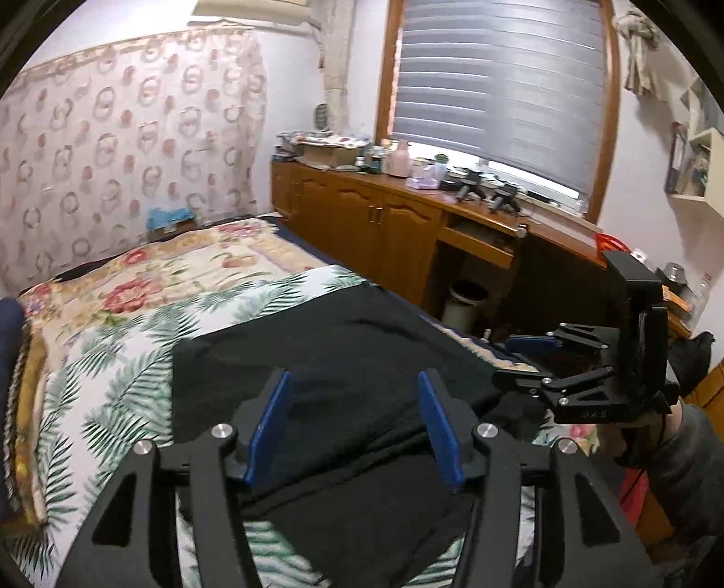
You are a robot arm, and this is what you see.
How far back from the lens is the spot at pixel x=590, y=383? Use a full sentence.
Measured from the camera, the spot at pixel x=590, y=383 is 159mm away.
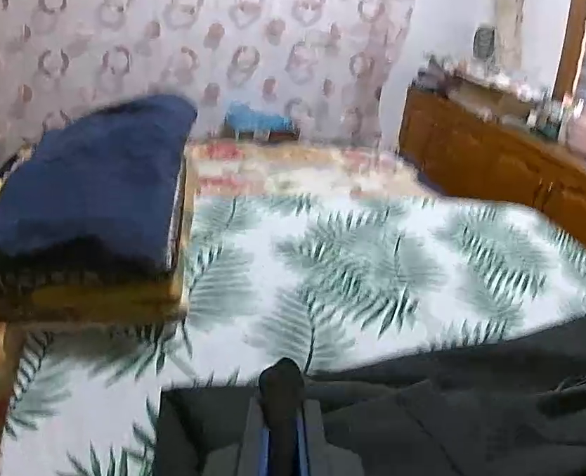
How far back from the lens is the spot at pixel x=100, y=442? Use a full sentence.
Measured from the camera, the spot at pixel x=100, y=442 is 203mm away.
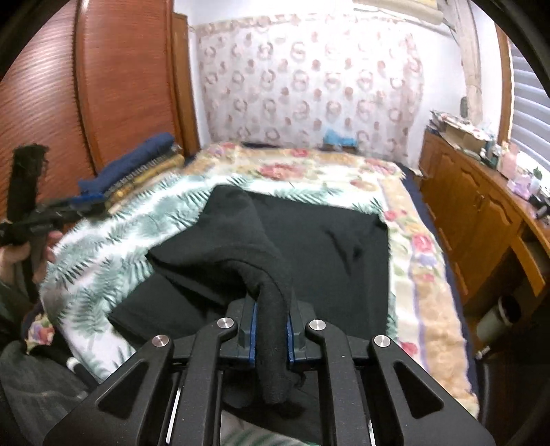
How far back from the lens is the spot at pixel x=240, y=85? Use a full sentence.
Measured from the camera, the spot at pixel x=240, y=85 is 1787mm away.
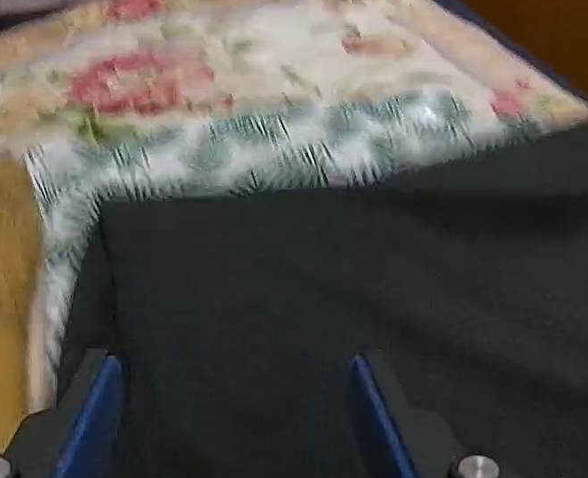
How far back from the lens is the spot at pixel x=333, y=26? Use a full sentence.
Measured from the camera, the spot at pixel x=333, y=26 is 1052mm away.
